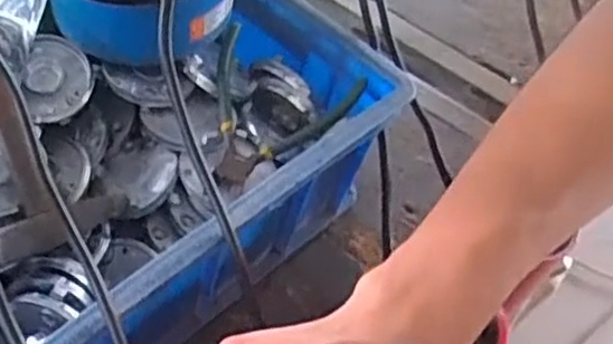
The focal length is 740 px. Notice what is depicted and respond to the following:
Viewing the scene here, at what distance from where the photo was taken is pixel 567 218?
0.381 metres

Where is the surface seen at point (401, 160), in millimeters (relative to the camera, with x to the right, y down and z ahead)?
(87, -11, 738)

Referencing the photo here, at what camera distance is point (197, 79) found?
58.0cm

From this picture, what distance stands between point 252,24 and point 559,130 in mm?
323

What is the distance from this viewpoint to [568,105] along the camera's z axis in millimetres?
386

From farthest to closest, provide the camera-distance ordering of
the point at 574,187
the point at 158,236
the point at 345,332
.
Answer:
1. the point at 158,236
2. the point at 574,187
3. the point at 345,332

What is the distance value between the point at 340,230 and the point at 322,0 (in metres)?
0.338

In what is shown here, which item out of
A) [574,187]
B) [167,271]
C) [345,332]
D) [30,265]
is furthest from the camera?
[30,265]

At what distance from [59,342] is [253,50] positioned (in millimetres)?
336

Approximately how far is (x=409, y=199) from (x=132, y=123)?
0.877 ft

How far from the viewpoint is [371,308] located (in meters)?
0.351

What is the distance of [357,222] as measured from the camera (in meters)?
0.674

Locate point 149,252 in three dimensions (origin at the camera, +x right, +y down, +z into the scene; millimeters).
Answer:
(-118, 61, 546)

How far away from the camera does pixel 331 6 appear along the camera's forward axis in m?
0.896

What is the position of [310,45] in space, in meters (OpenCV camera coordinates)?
(0.002, -0.105, 0.620)

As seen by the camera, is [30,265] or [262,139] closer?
[30,265]

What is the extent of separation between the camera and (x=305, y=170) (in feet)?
1.670

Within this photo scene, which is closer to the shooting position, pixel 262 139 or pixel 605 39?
pixel 605 39

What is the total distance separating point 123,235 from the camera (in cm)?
54.2

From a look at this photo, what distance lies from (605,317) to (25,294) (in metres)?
1.514

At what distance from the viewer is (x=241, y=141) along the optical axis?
586 mm

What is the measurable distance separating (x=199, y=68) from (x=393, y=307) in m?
0.300
